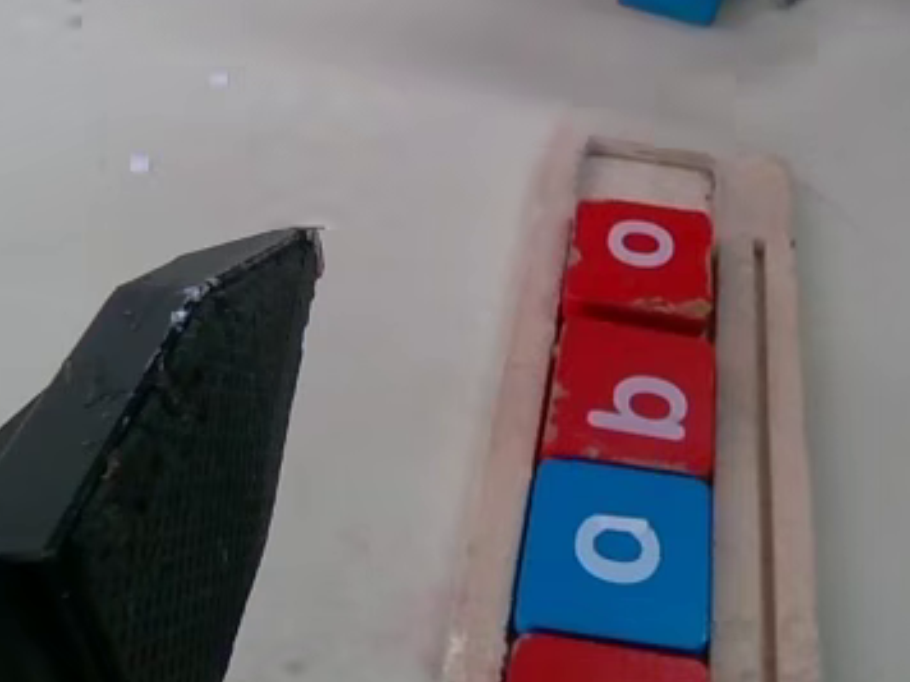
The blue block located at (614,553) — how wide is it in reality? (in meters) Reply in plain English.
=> Width-wise, the blue block located at (614,553) comes in at 0.031 metres.
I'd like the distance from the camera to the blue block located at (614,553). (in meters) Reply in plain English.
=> In camera coordinates, the blue block located at (614,553) has a depth of 0.169 metres.
